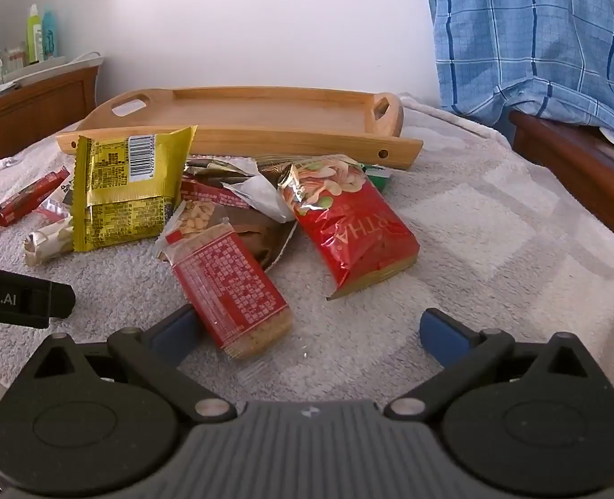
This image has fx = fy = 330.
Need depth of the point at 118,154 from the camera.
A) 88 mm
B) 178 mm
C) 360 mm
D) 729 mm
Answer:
B
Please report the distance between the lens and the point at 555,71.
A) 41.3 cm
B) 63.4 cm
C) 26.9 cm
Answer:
A
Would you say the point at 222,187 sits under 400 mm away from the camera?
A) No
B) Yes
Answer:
B
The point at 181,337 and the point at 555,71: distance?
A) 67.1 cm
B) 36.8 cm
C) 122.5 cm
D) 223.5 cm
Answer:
A
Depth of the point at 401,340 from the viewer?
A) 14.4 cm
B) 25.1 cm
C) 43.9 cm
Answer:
A
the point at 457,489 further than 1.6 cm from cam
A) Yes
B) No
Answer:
A
